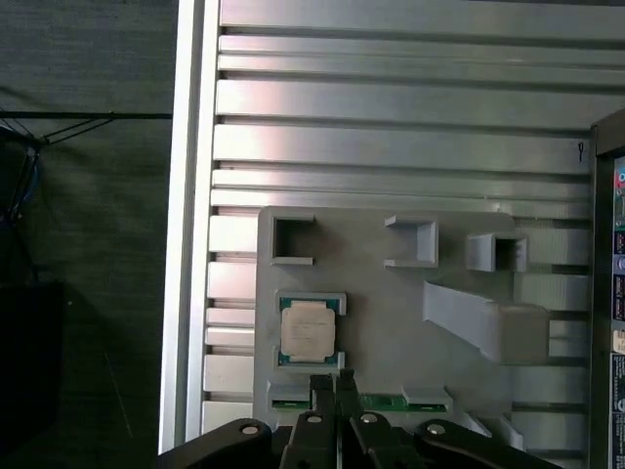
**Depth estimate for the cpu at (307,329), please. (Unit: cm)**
31.0 cm

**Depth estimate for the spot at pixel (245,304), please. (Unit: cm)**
33.4 cm

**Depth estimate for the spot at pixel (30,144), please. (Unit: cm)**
107.0 cm

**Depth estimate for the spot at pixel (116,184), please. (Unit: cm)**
119.9 cm

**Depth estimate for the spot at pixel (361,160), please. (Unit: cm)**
33.6 cm

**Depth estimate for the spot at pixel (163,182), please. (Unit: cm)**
119.7 cm

